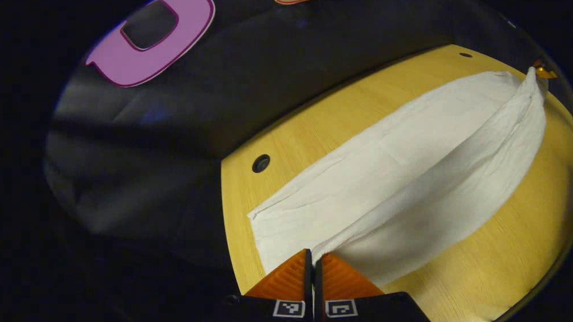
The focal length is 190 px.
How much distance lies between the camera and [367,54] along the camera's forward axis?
1.122ft

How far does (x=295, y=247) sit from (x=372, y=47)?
1.635 ft

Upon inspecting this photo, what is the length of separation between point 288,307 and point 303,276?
39 mm

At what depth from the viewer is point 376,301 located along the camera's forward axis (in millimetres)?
51

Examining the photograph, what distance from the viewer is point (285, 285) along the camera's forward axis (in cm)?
8.3

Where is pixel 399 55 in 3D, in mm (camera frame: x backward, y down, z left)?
(-338, -327, -277)

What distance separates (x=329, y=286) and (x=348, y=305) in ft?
0.090

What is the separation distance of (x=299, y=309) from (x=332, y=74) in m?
0.477

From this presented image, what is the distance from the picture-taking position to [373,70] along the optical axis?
0.394 meters

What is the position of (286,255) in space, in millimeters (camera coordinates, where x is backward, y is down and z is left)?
(-248, 165, 5)

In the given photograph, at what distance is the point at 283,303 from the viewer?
59mm

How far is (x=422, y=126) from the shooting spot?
0.229 meters

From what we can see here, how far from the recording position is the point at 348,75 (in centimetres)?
40.2

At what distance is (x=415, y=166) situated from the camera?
0.680 feet

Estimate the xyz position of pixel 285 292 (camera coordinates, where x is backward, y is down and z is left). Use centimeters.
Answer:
(-7.5, 8.0, 0.4)

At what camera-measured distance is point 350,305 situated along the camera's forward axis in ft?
0.169
